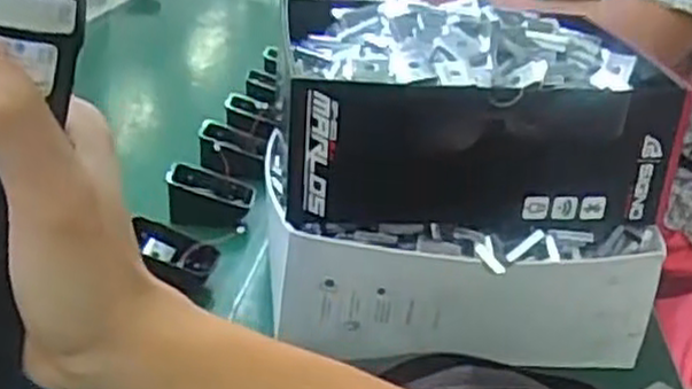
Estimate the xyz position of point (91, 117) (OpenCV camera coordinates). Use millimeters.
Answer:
(-87, -26, 304)

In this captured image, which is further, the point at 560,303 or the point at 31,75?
the point at 560,303

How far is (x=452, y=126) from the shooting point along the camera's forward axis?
19.01 inches

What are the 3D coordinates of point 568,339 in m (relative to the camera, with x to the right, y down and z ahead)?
(0.143, 0.093, 0.540)

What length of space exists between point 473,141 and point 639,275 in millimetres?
141

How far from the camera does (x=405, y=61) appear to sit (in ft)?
1.657

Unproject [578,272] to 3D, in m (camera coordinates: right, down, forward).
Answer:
(0.140, 0.047, 0.507)

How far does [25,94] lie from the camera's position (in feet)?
0.835

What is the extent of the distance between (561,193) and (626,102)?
0.066m

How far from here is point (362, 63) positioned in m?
0.517

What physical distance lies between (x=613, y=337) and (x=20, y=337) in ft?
1.258

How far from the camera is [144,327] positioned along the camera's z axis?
0.289 metres

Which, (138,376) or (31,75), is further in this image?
(138,376)

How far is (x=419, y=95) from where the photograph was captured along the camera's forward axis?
47.6 centimetres

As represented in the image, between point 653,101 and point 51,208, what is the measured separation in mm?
357

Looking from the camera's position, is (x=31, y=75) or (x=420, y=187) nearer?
(x=31, y=75)

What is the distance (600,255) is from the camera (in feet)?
1.756

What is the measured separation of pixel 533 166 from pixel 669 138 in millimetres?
84

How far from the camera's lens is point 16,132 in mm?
250

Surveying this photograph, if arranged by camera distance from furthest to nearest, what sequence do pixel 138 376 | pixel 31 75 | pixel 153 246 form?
pixel 153 246
pixel 138 376
pixel 31 75

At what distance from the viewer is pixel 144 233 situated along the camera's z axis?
61.9cm

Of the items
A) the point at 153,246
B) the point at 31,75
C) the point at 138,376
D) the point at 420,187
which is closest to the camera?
the point at 31,75

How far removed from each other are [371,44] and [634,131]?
170mm
